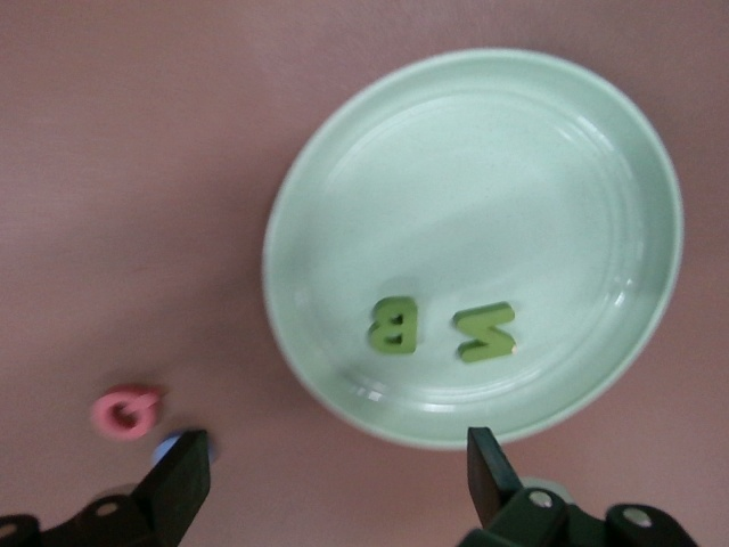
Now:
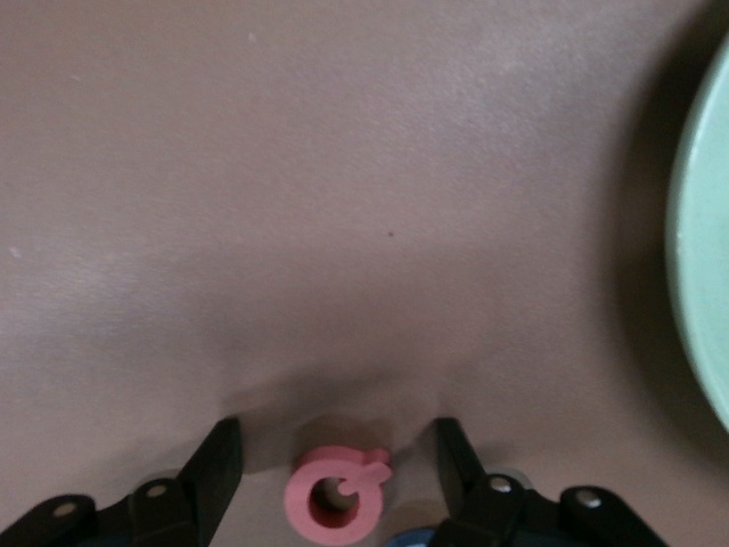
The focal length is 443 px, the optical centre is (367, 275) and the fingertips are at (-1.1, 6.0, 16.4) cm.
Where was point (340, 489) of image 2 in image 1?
[126, 409]
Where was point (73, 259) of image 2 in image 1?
out of view
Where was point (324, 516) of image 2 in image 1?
[116, 424]
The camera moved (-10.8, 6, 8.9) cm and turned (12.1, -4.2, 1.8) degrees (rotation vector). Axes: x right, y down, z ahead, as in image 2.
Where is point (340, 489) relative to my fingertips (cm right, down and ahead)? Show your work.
Same point in image 1: (126, 409)
Lens distortion: small
Without the rotation = (126, 409) rotated by (-12.1, 4.2, -1.8) degrees = (153, 520)
Shift in x = 153 - 340 = -187 px
Pixels from centre = 153 - 367 = -214 px
Depth = (focal length * move right - pixels from centre * move ahead) / shift = (443 * (-10.8) - (-214) * 8.9) / (-187) = (-4784.4 - (-1904.6)) / (-187) = -2879.8 / (-187) = 15.4 cm
Right of the camera = (x - centre x) * depth / focal length = (340 - 367) * 15.4 / 443 = -0.9 cm
Down from the camera = (y - centre y) * depth / focal length = (489 - 275) * 15.4 / 443 = 7.4 cm
From the fingertips = (right, down, depth) - fingertips = (-0.9, 7.4, 15.4) - (-1.1, 6.0, 16.4) = (0.2, 1.4, -1.0) cm
Would the fingertips close on that exact spot? maybe
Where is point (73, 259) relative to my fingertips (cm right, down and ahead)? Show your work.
Same point in image 1: out of view, so can't triangulate
Estimated depth ≈ 14.5 cm
Right of the camera = (x - centre x) * depth / focal length = (73 - 367) * 14.5 / 443 = -9.6 cm
Down from the camera = (y - centre y) * depth / focal length = (259 - 275) * 14.5 / 443 = -0.5 cm
From the fingertips = (right, down, depth) - fingertips = (-9.6, -0.5, 14.5) - (-1.1, 6.0, 16.4) = (-8.5, -6.5, -1.9) cm
Would the fingertips close on that exact spot? no
